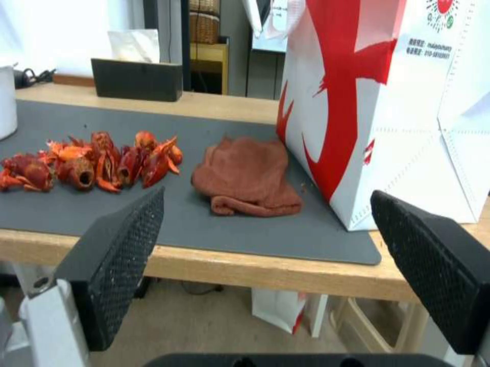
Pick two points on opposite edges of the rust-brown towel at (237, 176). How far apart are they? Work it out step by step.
Physical span ≈ 12.6 cm
Endpoints: (192, 176), (284, 176)
Apparent span = 284 − 192 = 92 px
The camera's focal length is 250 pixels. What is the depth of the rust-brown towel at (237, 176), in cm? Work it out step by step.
Distance = focal length × physical span ÷ apparent span = 250 × 12.6 ÷ 92 = 34.2 cm
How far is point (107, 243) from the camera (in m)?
0.08
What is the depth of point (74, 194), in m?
0.31
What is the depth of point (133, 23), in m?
0.93
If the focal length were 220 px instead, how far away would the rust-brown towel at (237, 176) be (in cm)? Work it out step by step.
Distance = focal length × physical span ÷ apparent span = 220 × 12.6 ÷ 92 = 30.1 cm
